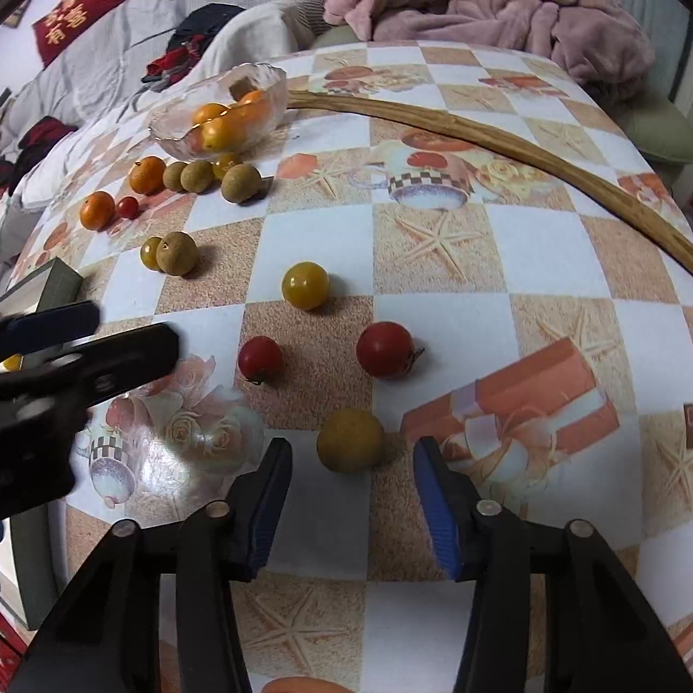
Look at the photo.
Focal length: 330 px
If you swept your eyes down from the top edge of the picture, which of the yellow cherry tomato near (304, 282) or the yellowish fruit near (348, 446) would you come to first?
The yellow cherry tomato.
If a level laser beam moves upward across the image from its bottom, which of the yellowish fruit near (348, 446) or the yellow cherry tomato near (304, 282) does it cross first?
The yellowish fruit.
